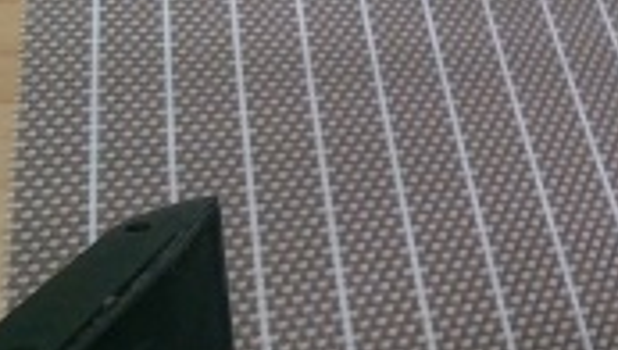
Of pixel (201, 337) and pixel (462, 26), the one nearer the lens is pixel (201, 337).
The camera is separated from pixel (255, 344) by 13 cm.
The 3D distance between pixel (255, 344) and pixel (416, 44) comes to 7 cm.
